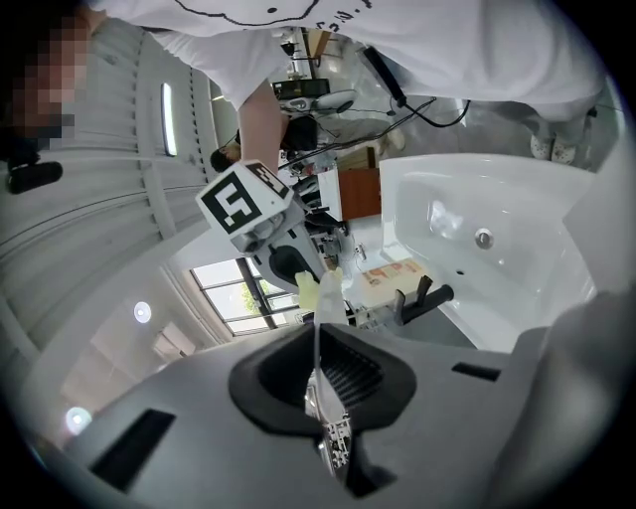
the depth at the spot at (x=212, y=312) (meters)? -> 4.525 m
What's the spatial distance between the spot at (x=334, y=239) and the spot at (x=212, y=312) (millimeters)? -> 4928 mm
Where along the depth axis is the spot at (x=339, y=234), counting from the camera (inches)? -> 121.8 in
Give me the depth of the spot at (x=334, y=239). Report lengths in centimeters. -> 328.1 cm
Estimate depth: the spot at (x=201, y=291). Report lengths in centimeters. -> 430.3 cm
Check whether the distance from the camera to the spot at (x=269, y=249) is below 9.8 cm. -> no
